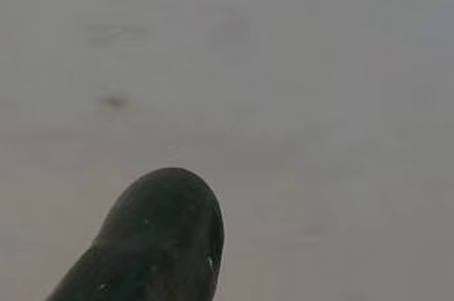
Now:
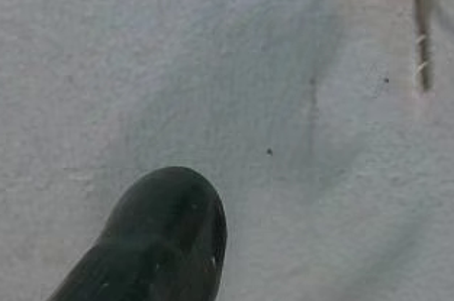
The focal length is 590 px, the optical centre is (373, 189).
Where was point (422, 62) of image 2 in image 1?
out of view
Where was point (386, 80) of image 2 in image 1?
out of view
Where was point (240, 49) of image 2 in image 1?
out of view
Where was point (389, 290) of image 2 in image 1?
out of view
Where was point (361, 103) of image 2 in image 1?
out of view
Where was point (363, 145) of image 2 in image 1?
out of view
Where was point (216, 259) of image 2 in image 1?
on the gripper
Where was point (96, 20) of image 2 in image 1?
out of view
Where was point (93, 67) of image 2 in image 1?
out of view
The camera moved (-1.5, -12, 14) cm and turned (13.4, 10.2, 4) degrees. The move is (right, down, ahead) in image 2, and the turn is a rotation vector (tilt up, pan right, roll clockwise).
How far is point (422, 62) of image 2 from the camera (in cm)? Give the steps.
Same point in image 1: out of view, so can't triangulate
Depth by eye: about 22.5 cm
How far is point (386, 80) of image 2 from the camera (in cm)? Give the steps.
Same point in image 1: out of view, so can't triangulate
Depth by eye: about 22.6 cm
